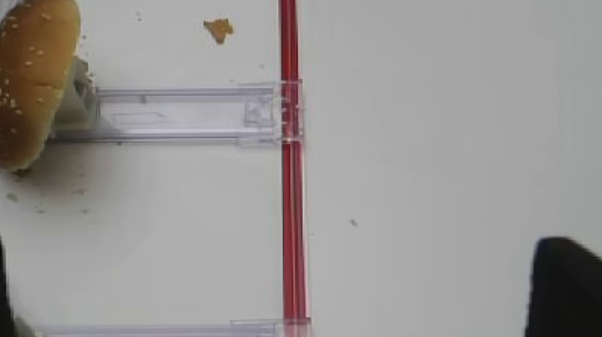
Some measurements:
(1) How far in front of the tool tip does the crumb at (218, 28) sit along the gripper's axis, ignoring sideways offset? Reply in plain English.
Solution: The approach-axis offset between the TCP and the crumb at (218, 28) is 12.9 in.
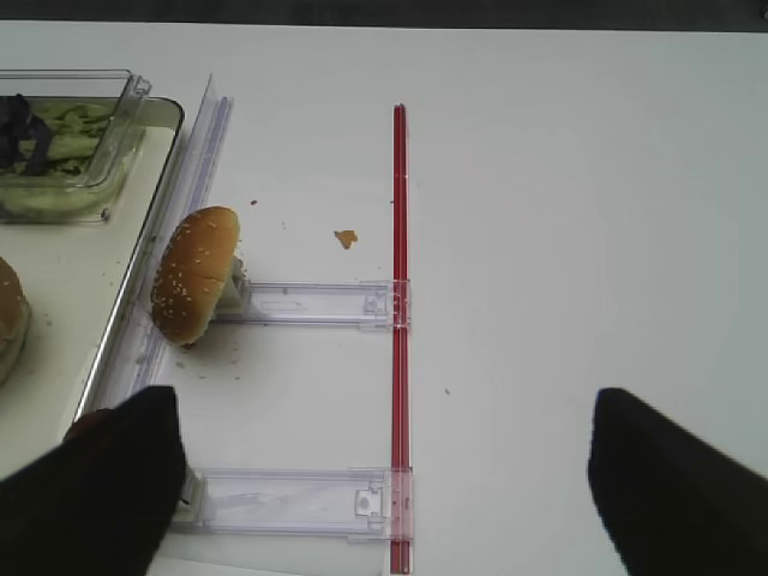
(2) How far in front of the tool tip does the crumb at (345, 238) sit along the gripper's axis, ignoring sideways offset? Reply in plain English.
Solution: The approach-axis offset between the TCP and the crumb at (345, 238) is 12.9 in.
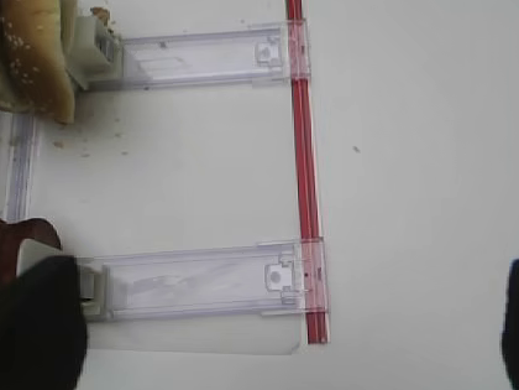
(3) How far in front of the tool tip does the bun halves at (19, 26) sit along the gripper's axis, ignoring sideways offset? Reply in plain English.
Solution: The approach-axis offset between the TCP and the bun halves at (19, 26) is 7.0 in.
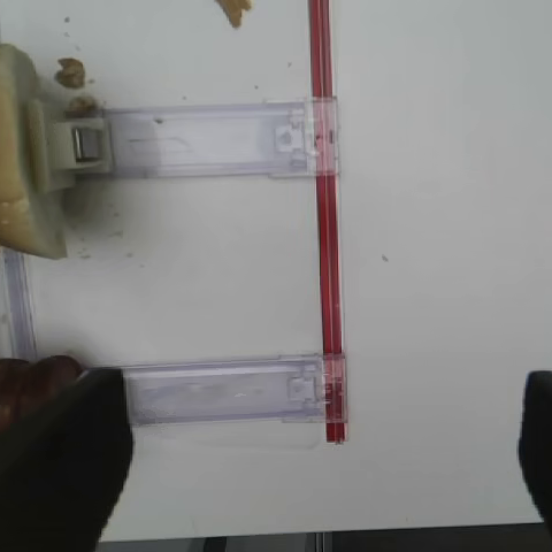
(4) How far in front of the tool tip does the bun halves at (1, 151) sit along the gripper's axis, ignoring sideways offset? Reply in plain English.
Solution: The approach-axis offset between the TCP and the bun halves at (1, 151) is 3.7 in.
